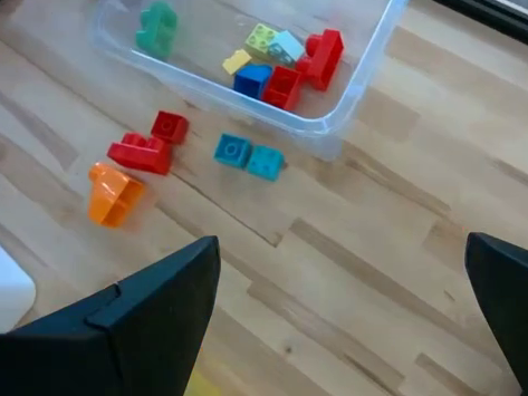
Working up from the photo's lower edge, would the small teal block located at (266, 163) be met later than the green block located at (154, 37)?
No
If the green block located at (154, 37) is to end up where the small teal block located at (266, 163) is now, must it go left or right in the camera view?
Right
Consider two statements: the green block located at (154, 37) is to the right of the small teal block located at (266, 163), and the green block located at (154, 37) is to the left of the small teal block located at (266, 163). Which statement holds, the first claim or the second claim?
The second claim
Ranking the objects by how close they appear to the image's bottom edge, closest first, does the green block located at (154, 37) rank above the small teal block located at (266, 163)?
No
